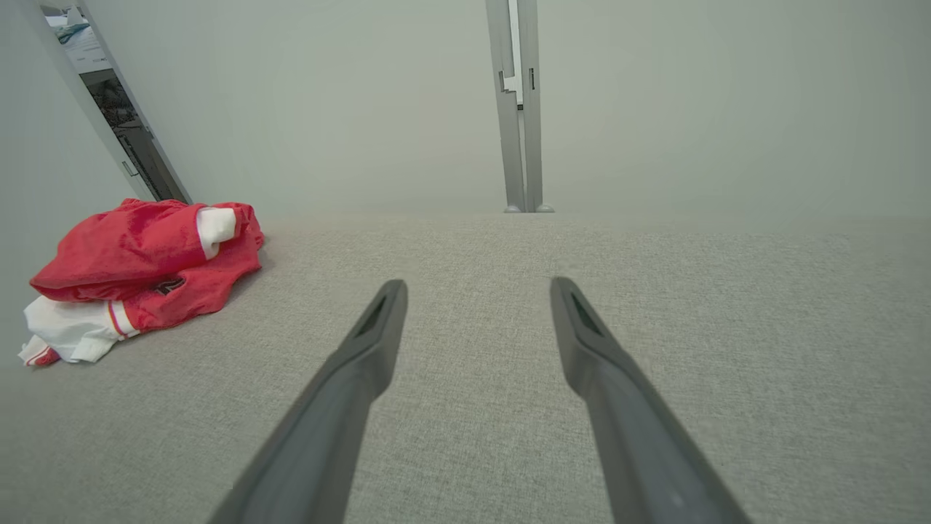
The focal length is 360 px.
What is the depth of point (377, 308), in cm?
9.7
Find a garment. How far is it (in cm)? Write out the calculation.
Location: (150, 263)
Endpoints: (107, 212), (155, 329)
Apparent span = sqrt((155 - 107)^2 + (329 - 212)^2) = 126 px
True span ≈ 12.7 cm
Depth = focal length * true span / apparent span = 360 * 12.7 / 126 = 36.3 cm
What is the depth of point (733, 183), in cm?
62.2
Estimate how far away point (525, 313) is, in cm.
28.6
